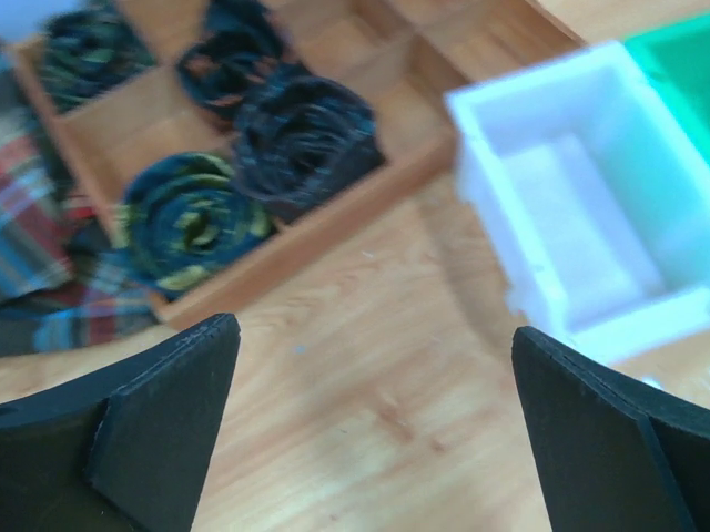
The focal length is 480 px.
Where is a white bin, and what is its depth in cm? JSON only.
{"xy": [614, 222], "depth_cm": 34.4}
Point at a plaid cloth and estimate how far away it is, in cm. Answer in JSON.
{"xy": [12, 287], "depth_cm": 31.2}
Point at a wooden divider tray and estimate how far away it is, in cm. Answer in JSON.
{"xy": [404, 49], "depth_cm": 36.2}
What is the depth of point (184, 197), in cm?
31.0
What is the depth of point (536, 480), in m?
0.29
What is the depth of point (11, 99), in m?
0.35
